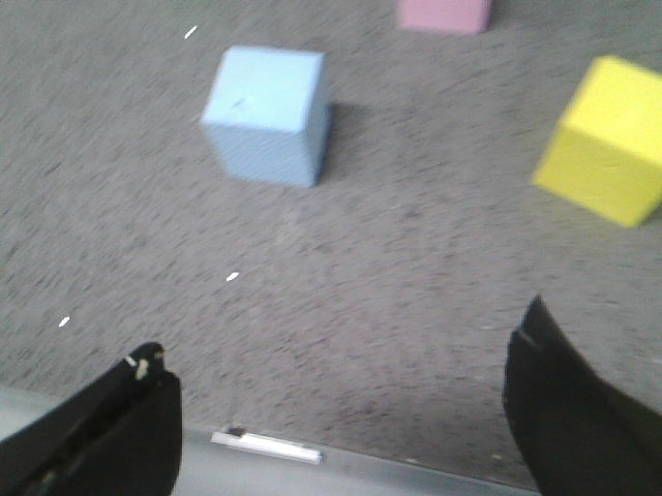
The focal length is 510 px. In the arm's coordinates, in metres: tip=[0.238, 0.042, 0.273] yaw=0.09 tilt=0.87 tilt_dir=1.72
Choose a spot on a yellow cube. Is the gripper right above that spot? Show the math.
Yellow cube: at (601, 162)
Going straight down, the gripper lands at: (367, 456)
Offset right in the picture ≈ 0.137 m
Offset up in the picture ≈ 0.141 m
Picture right, in the arm's axes = (cos(yaw), sin(yaw)) = (cos(0.09), sin(0.09)) = (0.996, 0.090)
Picture up, in the arm's axes = (-sin(yaw), cos(yaw)) = (-0.090, 0.996)
Move = offset right * picture right + offset up * picture up = 0.137 * (0.996, 0.090) + 0.141 * (-0.090, 0.996) = (0.124, 0.153) m
Target = tip + move = (0.238, 0.042) + (0.124, 0.153) = (0.362, 0.195) m
Distance to move = sqrt(0.124^2 + 0.153^2) = 0.197 m
Lined up (within 0.02 m)? 0.197 >= 0.02, so no
